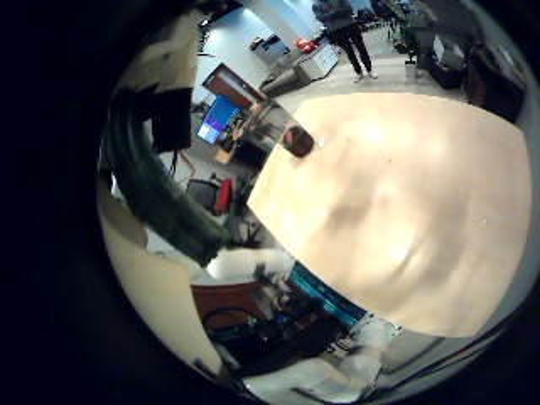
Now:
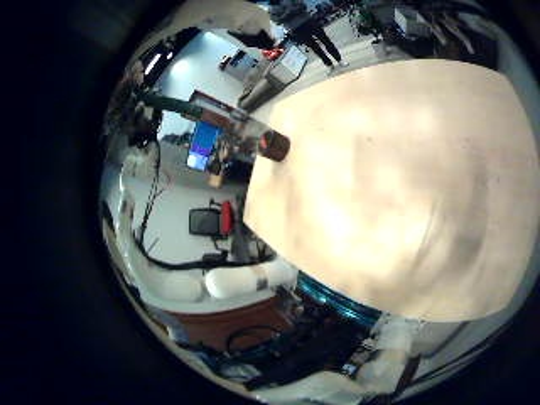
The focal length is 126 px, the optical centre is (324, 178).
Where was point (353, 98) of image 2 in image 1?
[382, 119]
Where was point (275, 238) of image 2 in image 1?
[279, 228]
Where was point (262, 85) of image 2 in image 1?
[289, 75]
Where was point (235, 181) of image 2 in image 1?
[241, 161]
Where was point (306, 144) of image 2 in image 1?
[330, 149]
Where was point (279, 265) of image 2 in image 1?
[277, 254]
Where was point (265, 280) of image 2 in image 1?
[263, 267]
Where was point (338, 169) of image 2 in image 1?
[356, 180]
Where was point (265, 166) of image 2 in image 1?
[284, 158]
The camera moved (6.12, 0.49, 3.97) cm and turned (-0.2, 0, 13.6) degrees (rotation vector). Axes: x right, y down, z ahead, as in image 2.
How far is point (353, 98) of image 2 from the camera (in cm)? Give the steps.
In image 1: (382, 119)
Lens distortion: too large to triangulate
Estimated depth: about 37.7 cm
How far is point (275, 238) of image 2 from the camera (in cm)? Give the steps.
In image 1: (279, 228)
Lens distortion: too large to triangulate
Estimated depth: about 44.5 cm
